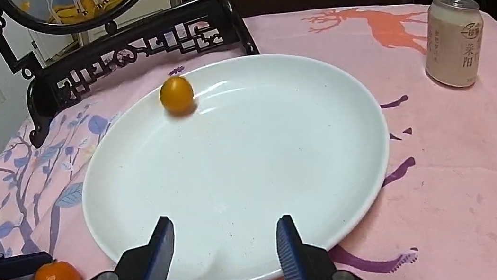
- Looking at the small fruit at <177, 95>, how wide is it?
1. 0.9 centimeters
2. 1.9 centimeters
3. 0.4 centimeters
4. 3.8 centimeters
- 4.
- From the camera's point of view, is the plate at <326, 135> or the small fruit at <177, 95> farther away?
1. the small fruit
2. the plate
- 1.
